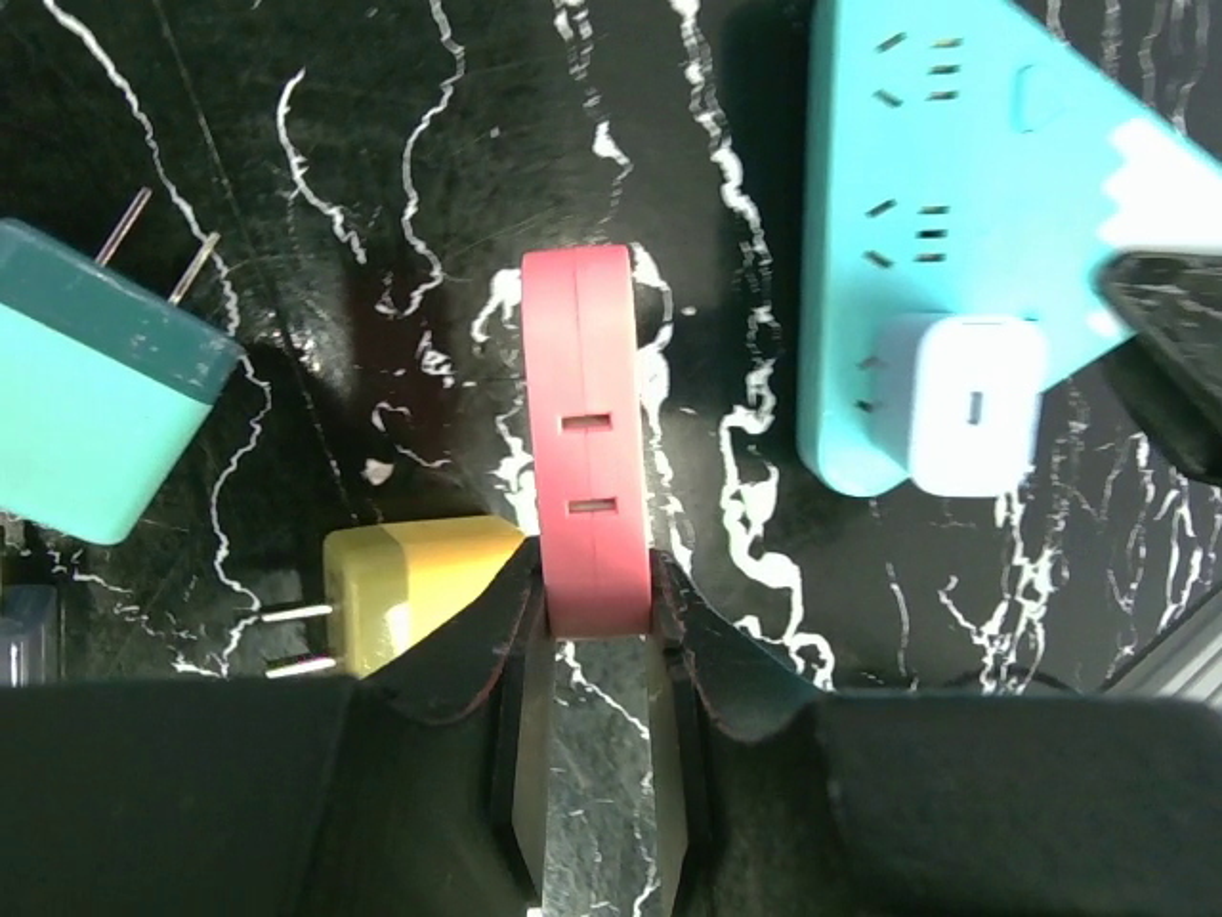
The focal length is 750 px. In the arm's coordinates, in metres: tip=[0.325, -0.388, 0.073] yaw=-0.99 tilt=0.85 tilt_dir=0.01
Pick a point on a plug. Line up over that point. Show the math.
Plug: pixel (111, 377)
Spot straight below the gripper: (491, 502)
Gap right in the image ≈ -0.080 m
Gap up in the image ≈ 0.036 m
Image right, in the arm's axes = (cos(yaw), sin(yaw)) = (cos(-0.99), sin(-0.99)) = (0.549, -0.836)
Image up, in the arm's axes = (-sin(yaw), cos(yaw)) = (0.836, 0.549)
Move = gap right × image right + gap up × image up = -0.080 × (0.549, -0.836) + 0.036 × (0.836, 0.549) = (-0.014, 0.087) m
Goal = tip + move = (0.325, -0.388) + (-0.014, 0.087) = (0.311, -0.301) m
Length of the move = √((-0.014)² + 0.087²) = 0.088 m
Lined up already (within 0.02 m)? 0.088 ≥ 0.02, so no
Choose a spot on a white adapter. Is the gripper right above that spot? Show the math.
White adapter: pixel (961, 381)
Spot straight below the gripper: (491, 502)
Gap right in the image ≈ 0.084 m
Gap up in the image ≈ 0.035 m
Image right, in the arm's axes = (cos(yaw), sin(yaw)) = (cos(-0.99), sin(-0.99)) = (0.549, -0.836)
Image up, in the arm's axes = (-sin(yaw), cos(yaw)) = (0.836, 0.549)
Move = gap right × image right + gap up × image up = 0.084 × (0.549, -0.836) + 0.035 × (0.836, 0.549) = (0.075, -0.051) m
Goal = tip + move = (0.325, -0.388) + (0.075, -0.051) = (0.400, -0.439) m
Length of the move = √(0.075² + (-0.051)²) = 0.091 m
Lined up (within 0.02 m)? 0.091 ≥ 0.02, so no
